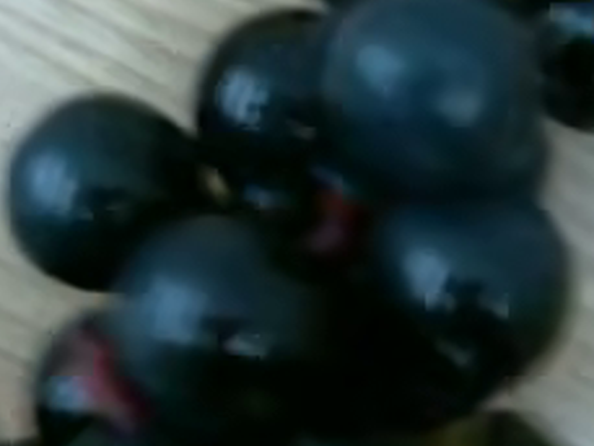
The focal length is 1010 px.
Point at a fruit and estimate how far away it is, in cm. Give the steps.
Location: (102, 169)
Endpoints: (22, 246), (167, 121)
Size in the image = √((167 - 22)² + (246 - 121)²) = 191 px
Physical size ≈ 1.9 cm
Depth = focal length · physical size / size in the image = 1010 · 1.9 / 191 = 10.0 cm
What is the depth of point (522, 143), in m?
0.09
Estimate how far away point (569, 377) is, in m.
0.13
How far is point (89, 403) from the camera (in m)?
0.09
